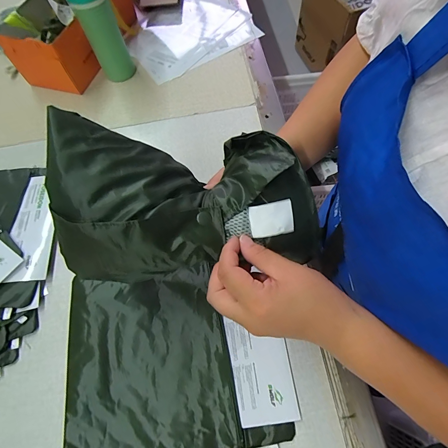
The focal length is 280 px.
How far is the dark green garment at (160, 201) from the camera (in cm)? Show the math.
Endpoints: (46, 189), (315, 206)
Physical size ≈ 26.5 cm
Apparent size = √((315 − 46)² + (206 − 189)²) = 270 px
Distance from the camera = focal length × physical size / apparent size = 280 × 26.5 / 270 = 27.5 cm
